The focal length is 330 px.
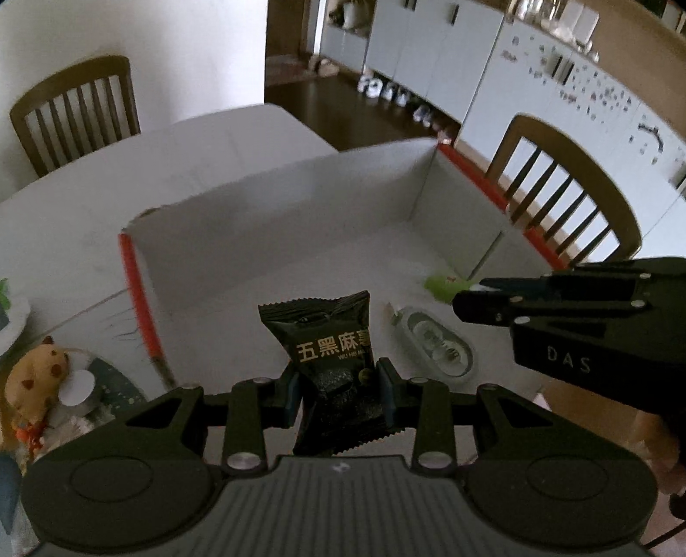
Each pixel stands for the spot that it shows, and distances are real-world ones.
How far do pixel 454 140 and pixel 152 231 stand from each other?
6.824ft

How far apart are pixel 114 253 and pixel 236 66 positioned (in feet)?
3.462

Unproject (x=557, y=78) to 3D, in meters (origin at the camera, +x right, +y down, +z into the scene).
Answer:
(1.062, -1.000, 1.115)

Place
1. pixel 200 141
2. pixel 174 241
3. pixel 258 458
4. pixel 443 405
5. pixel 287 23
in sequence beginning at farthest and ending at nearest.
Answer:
pixel 287 23
pixel 200 141
pixel 174 241
pixel 443 405
pixel 258 458

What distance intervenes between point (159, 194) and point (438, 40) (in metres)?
1.995

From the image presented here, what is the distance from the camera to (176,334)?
243mm

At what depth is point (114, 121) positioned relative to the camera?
78.0cm

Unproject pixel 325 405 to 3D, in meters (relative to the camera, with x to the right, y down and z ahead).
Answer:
(-0.008, 0.054, 0.131)

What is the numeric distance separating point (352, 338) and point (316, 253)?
0.180 meters

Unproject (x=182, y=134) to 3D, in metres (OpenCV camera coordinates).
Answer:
(-0.237, -0.216, 0.408)

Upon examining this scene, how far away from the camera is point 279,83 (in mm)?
2154

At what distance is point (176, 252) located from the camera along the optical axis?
210mm

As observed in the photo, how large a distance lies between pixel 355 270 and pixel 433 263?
0.280ft

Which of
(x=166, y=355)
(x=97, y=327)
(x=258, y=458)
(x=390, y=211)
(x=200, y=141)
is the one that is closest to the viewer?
(x=258, y=458)

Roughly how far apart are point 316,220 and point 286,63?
2805 mm

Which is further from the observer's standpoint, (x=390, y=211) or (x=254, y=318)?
(x=390, y=211)

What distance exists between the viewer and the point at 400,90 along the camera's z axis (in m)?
2.097

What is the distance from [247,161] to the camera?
15.18 inches

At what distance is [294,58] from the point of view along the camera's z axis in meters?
2.447

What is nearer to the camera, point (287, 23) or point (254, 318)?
point (254, 318)

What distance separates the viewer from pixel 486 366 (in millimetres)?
270

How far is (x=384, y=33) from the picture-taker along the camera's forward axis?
1.826 metres

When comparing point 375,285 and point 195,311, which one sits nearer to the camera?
point 195,311
